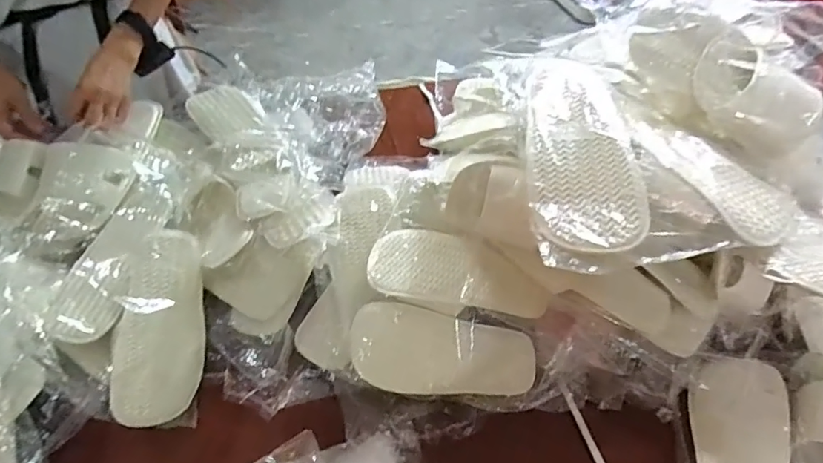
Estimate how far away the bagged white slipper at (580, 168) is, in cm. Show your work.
Opposite edges: (580, 63), (593, 253)
Physical size across the view: about 20.7 cm
Apparent size = sqrt((593 - 580)^2 + (253 - 63)^2) = 190 px
Focal length: about 500 px
Distance from the camera = focal length * physical size / apparent size = 500 * 20.7 / 190 = 54.5 cm
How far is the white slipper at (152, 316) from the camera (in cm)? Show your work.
Opposite edges: (161, 230), (154, 426)
Physical size across the view: about 24.2 cm
Apparent size = sqrt((161 - 154)^2 + (426 - 230)^2) = 196 px
Distance from the camera = focal length * physical size / apparent size = 500 * 24.2 / 196 = 61.7 cm
